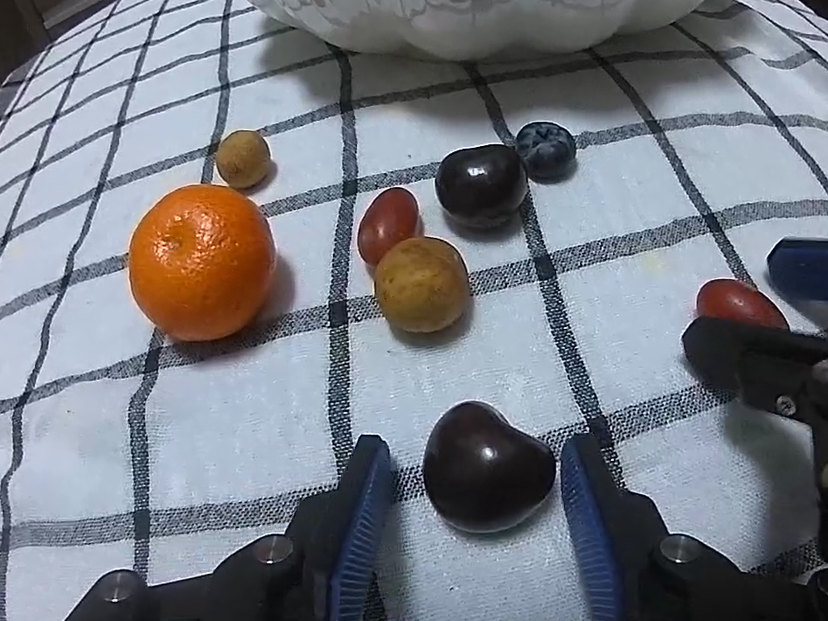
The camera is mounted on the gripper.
- deeper object, the checked cloth at pixel x=71, y=469 vs the dark cherry at pixel x=488, y=477: The checked cloth
- farther from viewpoint the tomato at pixel x=739, y=301 vs the white scalloped bowl at pixel x=481, y=7: The white scalloped bowl
- est. distance the white scalloped bowl at pixel x=481, y=7 to the dark cherry at pixel x=488, y=477: 15cm
- dist the blueberry at pixel x=545, y=150 to the checked cloth at pixel x=71, y=469: 19cm
- width of the dark cherry at pixel x=488, y=477 in scene: 3cm
